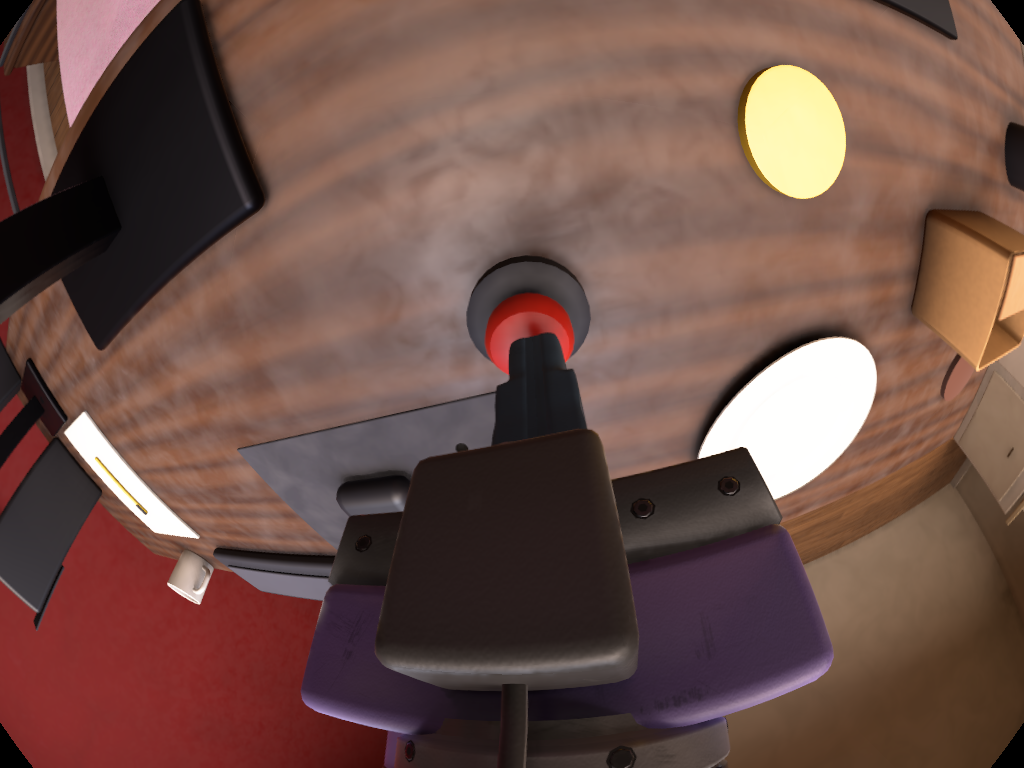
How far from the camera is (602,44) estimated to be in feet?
0.39

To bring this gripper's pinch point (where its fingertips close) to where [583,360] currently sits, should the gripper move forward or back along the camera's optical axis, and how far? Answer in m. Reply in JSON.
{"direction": "forward", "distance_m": 0.072}

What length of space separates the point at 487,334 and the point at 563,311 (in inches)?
1.50

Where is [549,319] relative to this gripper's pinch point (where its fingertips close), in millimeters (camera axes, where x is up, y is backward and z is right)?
(20, -9, 5)

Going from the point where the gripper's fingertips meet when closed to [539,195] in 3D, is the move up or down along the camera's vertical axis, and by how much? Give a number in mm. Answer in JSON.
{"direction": "up", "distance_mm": 86}

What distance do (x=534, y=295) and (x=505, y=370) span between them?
40mm

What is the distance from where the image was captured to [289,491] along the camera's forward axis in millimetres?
326

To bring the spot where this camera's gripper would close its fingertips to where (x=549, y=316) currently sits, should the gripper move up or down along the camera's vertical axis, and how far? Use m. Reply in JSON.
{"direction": "up", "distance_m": 0.022}

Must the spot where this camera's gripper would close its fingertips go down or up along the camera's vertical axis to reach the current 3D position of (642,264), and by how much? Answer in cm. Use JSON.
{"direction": "up", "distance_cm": 5.8}

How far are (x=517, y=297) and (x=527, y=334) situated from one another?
19 mm

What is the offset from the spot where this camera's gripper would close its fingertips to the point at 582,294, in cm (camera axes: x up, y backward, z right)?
(3.8, -3.0, 2.5)

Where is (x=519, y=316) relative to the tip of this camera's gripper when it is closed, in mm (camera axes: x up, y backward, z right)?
(22, -8, -9)

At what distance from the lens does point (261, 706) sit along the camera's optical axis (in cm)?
108.9

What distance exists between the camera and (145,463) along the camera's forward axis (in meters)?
0.34

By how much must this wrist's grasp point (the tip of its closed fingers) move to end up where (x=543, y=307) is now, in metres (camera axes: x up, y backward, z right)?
(0.026, -0.009, 0.002)

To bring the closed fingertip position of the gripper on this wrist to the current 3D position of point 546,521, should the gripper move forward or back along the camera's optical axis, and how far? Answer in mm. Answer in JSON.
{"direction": "back", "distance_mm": 114}

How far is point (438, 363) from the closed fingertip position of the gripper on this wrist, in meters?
0.10

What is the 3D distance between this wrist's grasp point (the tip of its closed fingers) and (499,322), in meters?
0.03

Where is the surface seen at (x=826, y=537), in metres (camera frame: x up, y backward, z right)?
(-1.227, -2.018, 2.515)

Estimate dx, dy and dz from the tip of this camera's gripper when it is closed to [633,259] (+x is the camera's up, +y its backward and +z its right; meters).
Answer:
(0.060, -0.031, 0.055)
